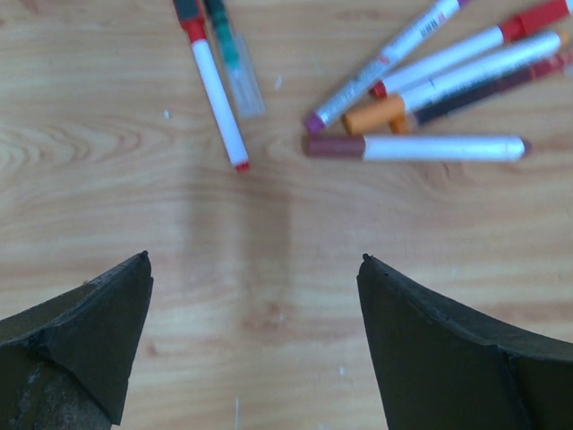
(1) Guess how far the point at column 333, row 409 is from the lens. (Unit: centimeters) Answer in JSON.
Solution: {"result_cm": 24.2}
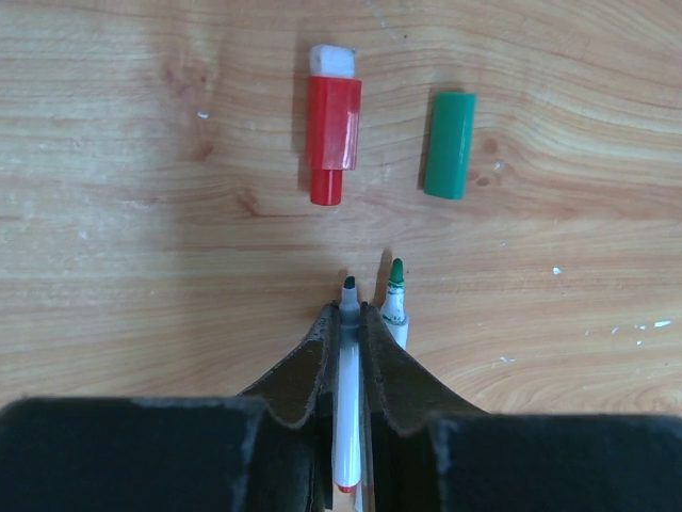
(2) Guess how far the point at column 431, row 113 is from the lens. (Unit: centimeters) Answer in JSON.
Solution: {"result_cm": 13.8}
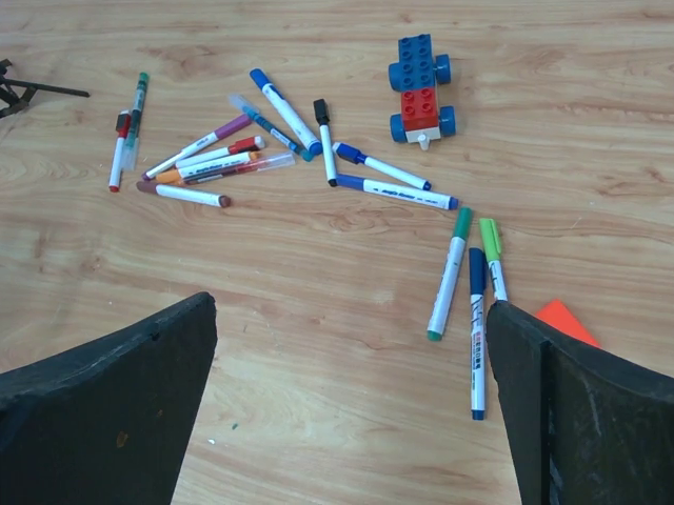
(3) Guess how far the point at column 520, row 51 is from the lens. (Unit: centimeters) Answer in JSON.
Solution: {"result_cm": 44.5}
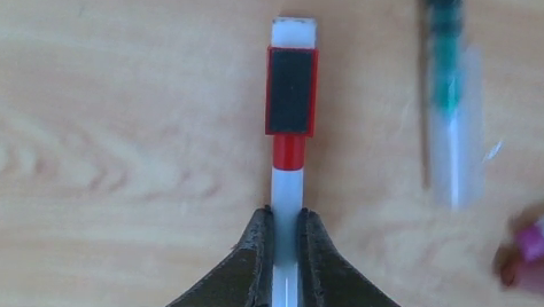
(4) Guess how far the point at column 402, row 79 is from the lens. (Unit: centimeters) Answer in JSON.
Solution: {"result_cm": 14.1}
